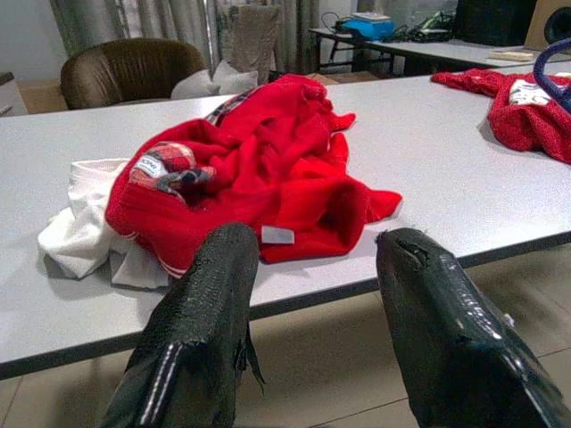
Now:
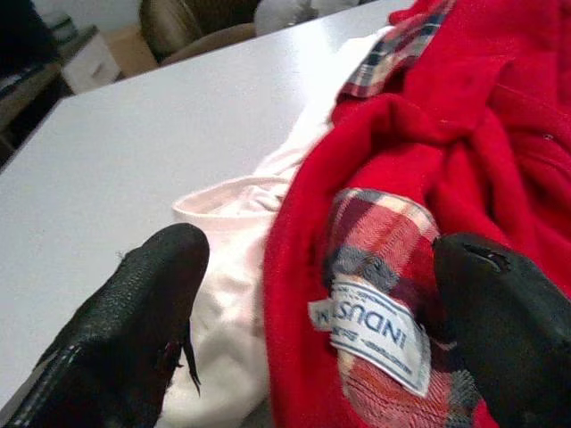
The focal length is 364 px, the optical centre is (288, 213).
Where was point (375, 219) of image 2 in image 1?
[165, 146]
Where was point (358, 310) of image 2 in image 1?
[146, 164]
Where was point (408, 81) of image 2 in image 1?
[223, 121]
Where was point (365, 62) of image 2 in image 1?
[212, 113]
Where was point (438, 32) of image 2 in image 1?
[244, 101]
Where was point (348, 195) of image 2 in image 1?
[160, 142]
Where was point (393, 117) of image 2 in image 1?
[201, 128]
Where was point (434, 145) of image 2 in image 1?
[223, 146]
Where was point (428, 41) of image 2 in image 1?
[238, 104]
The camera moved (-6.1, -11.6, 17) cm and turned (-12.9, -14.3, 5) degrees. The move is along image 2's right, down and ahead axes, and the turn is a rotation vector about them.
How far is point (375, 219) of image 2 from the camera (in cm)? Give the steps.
Same point in image 1: (165, 146)
Lens distortion: small
With the camera's turn undone = (165, 146) rotated by (12.9, 14.3, -5) degrees = (247, 70)
Shift in y = 70 - 219 = -149 px
Pixels from centre = 70 - 213 = -143 px
Depth = (focal length × move down - pixels from centre × move ahead) / shift = (364 × (-11.6) - (-143) × 17) / (-149) = (-4222.4 - (-2431)) / (-149) = -1791.4 / (-149) = 12.0 cm
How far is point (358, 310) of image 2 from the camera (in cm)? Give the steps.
Same point in image 1: (146, 164)
Lens distortion: small
With the camera's turn undone = (146, 164) rotated by (12.9, 14.3, -5) degrees = (232, 91)
Shift in y = 91 - 310 = -219 px
Pixels from centre = 91 - 213 = -122 px
Depth = (focal length × move down - pixels from centre × move ahead) / shift = (364 × (-11.6) - (-122) × 17) / (-219) = (-4222.4 - (-2074)) / (-219) = -2148.4 / (-219) = 9.8 cm
